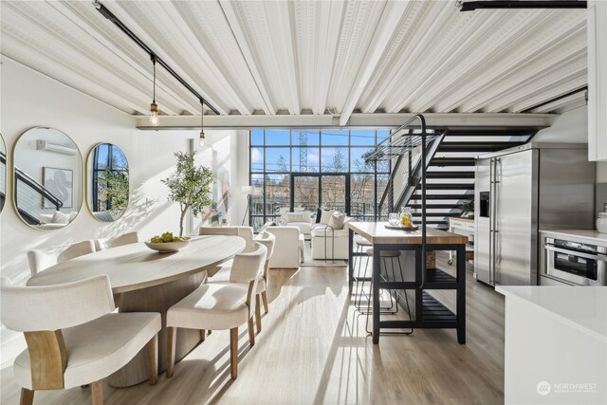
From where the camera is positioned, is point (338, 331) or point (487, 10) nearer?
point (487, 10)

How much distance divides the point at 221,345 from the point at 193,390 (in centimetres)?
56

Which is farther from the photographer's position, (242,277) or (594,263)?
(594,263)

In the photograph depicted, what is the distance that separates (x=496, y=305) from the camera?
10.9 ft

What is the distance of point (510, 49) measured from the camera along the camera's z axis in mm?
2477

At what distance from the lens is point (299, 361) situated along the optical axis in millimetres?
2201

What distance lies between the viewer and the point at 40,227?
2.77 meters

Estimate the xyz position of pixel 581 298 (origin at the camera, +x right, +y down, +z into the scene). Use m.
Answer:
(1.08, 0.37, 1.09)

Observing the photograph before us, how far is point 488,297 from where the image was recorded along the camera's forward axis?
11.8 feet

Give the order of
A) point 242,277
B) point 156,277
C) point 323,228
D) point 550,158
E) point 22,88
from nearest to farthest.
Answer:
point 156,277 → point 242,277 → point 22,88 → point 550,158 → point 323,228

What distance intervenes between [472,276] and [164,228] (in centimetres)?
536

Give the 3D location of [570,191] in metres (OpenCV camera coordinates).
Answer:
(3.14, -0.13, 3.31)

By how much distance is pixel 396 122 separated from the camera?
4.25 metres

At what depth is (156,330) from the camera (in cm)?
182

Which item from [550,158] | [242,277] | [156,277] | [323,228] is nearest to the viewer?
[156,277]

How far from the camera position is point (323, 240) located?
568 centimetres

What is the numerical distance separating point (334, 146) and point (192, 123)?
19.2ft

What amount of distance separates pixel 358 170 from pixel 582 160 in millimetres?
6300

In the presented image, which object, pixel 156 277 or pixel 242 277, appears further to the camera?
pixel 242 277

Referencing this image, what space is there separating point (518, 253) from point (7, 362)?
528 centimetres

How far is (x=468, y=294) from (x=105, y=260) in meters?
4.07

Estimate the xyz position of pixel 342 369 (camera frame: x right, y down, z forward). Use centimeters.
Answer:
(30, 125, 211)

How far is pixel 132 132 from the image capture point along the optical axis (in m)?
4.30
